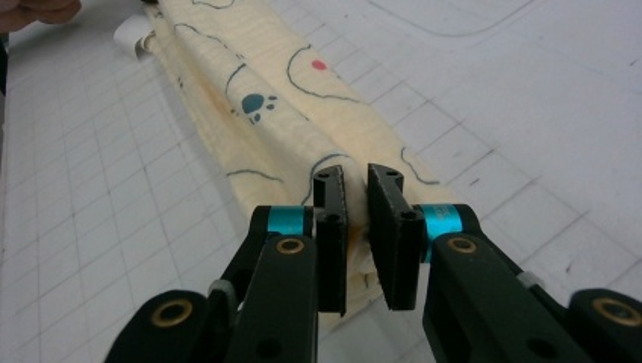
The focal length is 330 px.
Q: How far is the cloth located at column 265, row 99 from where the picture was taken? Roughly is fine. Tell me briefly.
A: Approximately 167 millimeters.
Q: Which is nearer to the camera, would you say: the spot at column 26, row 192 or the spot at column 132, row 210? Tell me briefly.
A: the spot at column 132, row 210
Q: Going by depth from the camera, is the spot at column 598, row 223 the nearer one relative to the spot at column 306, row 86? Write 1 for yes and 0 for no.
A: 1
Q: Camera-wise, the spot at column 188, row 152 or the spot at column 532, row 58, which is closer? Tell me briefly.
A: The spot at column 532, row 58 is closer to the camera.
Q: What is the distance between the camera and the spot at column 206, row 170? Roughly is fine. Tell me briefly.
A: Close to 177 millimeters.
